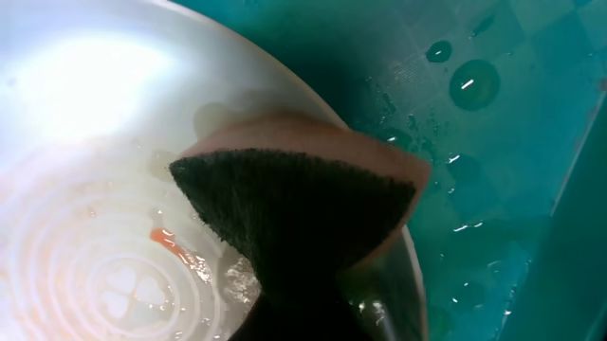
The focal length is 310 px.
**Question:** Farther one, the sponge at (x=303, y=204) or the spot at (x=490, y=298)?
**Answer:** The spot at (x=490, y=298)

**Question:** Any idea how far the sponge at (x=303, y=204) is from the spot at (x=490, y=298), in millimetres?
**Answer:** 76 mm

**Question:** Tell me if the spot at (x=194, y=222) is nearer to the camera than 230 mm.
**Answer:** Yes

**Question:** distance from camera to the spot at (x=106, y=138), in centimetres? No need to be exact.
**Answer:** 9 cm

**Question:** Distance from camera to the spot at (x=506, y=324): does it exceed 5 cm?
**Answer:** Yes

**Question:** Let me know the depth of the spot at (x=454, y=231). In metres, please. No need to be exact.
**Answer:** 0.09 m

